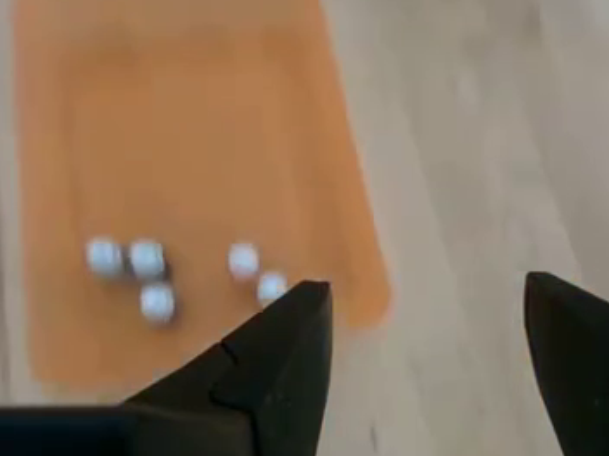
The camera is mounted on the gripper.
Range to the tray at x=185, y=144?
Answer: Roughly 40.8 centimeters
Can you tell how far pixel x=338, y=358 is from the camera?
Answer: Roughly 36.3 centimeters
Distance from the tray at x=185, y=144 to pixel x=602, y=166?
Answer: Roughly 31.8 centimeters
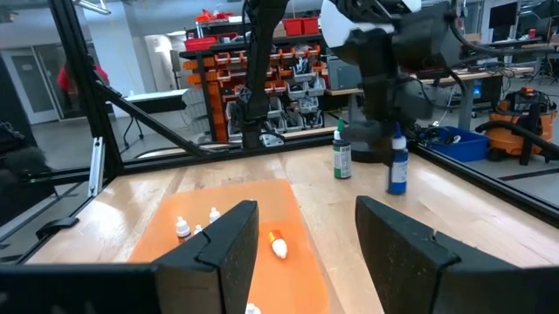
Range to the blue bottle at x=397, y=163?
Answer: Roughly 47.0 centimeters
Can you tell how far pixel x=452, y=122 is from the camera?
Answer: Roughly 324.7 centimeters
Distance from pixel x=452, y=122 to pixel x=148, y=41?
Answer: Roughly 455.5 centimeters
